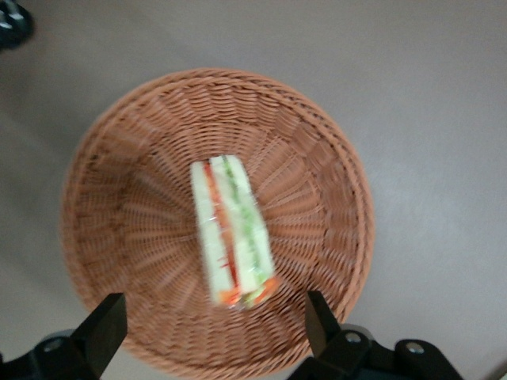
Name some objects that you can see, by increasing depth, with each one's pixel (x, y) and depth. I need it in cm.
1. wrapped sandwich: [239, 266], 21.1 cm
2. brown wicker basket: [128, 223], 32.5 cm

